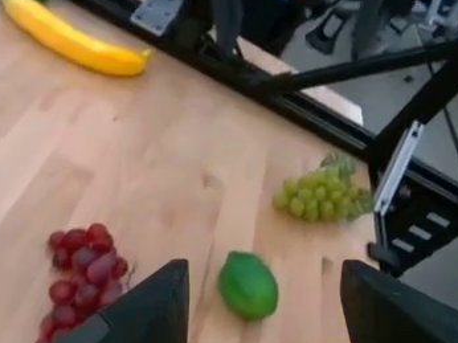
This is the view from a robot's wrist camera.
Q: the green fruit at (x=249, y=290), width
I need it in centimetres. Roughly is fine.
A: Roughly 6 cm.
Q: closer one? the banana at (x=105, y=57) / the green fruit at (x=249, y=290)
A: The closer one is the green fruit.
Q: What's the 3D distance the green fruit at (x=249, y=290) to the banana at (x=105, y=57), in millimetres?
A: The distance is about 337 mm.
